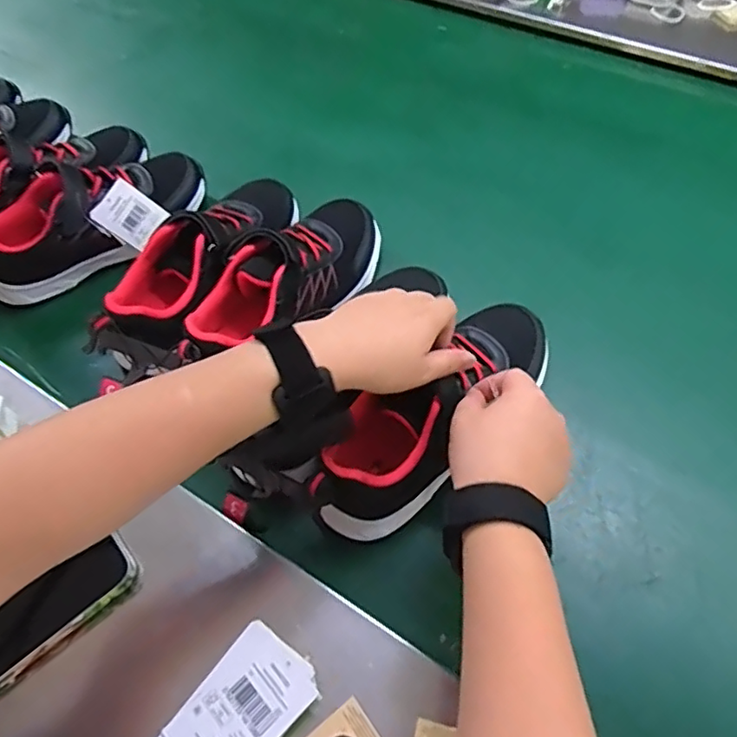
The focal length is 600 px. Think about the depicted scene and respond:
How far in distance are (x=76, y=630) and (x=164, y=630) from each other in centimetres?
13.4

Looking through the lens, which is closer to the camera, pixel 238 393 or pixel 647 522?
pixel 238 393

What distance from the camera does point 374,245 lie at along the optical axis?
0.582 meters

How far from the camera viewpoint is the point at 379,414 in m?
0.459

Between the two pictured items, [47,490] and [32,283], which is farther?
[32,283]

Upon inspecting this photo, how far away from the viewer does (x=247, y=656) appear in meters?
0.380

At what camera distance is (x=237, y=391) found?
1.071 ft

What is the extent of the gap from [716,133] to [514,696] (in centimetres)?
73.5

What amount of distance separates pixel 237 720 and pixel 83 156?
0.551 meters

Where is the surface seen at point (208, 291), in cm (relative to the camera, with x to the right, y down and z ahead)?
(-13.9, -6.7, 51.7)

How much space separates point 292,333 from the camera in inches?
13.47

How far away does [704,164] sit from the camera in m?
0.719

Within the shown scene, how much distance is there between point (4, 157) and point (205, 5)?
512 mm

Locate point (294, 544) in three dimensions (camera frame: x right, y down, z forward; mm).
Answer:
(-54, 128, 449)

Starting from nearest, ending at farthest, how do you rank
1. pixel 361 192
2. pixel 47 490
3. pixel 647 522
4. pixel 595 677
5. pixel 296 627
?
pixel 47 490 → pixel 595 677 → pixel 647 522 → pixel 296 627 → pixel 361 192

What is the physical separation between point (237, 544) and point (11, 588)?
27.0cm

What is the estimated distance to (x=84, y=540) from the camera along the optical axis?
0.314 m

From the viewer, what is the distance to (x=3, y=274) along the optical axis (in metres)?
0.567

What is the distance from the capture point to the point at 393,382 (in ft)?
1.242

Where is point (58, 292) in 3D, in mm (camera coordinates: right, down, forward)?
(-307, -76, 594)

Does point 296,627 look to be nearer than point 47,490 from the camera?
No

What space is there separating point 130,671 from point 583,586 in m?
0.371

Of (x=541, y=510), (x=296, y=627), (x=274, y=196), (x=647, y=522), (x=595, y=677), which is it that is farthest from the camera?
(x=274, y=196)
